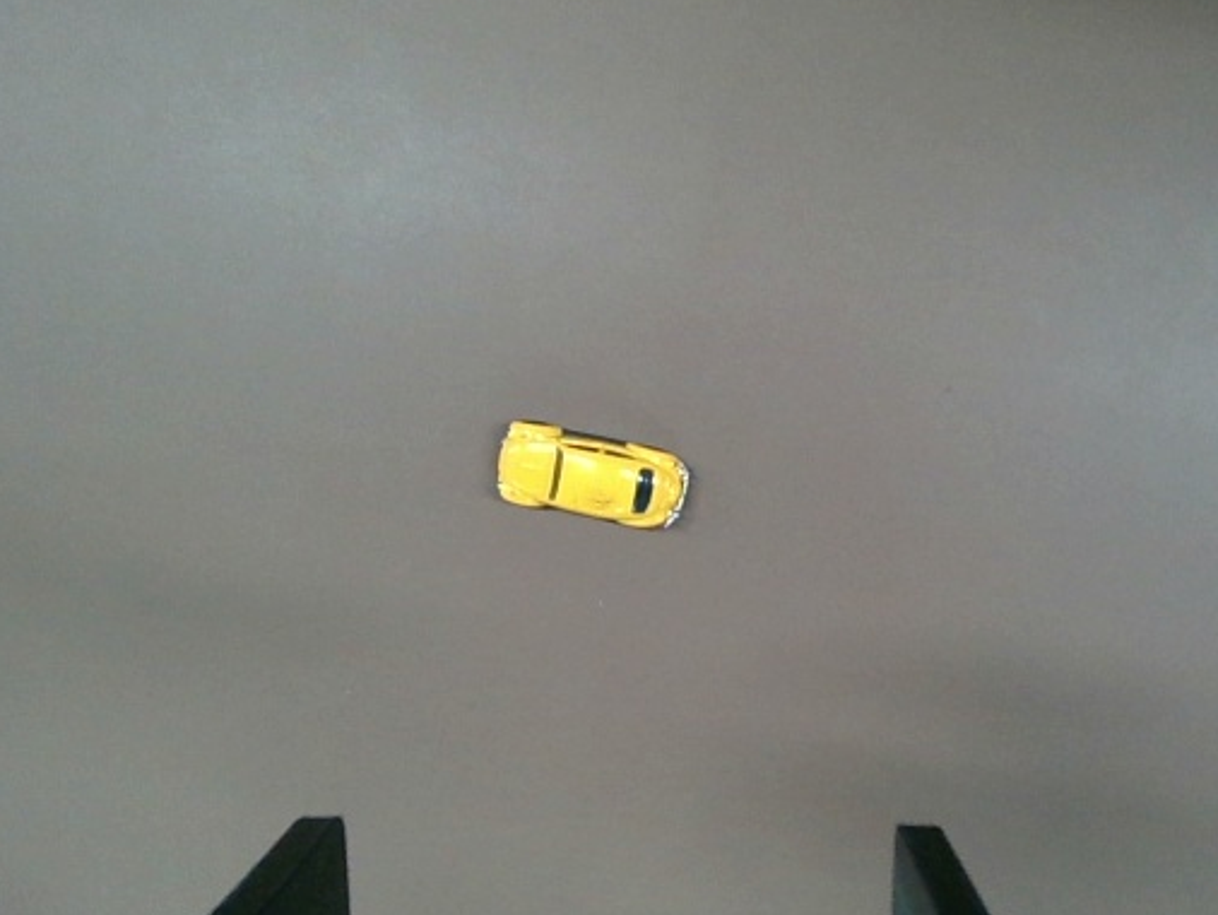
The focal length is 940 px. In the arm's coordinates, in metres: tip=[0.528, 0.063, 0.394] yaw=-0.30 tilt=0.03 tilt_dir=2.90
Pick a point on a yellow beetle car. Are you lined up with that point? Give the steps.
Yellow beetle car: pixel (622, 482)
Where the gripper would land: (682, 526)
Offset right in the image ≈ -0.031 m
Offset up in the image ≈ 0.030 m
Image right, in the arm's axes = (cos(yaw), sin(yaw)) = (cos(-0.30), sin(-0.30)) = (0.955, -0.296)
Image up, in the arm's axes = (-sin(yaw), cos(yaw)) = (0.296, 0.955)
Move = offset right * image right + offset up * image up = -0.031 * (0.955, -0.296) + 0.030 * (0.296, 0.955) = (-0.021, 0.038) m
New position = tip + move = (0.528, 0.063) + (-0.021, 0.038) = (0.507, 0.101) m
Length of the move = sqrt((-0.021)^2 + 0.038^2) = 0.043 m
Lined up (within 0.02 m)? 0.043 >= 0.02, so no
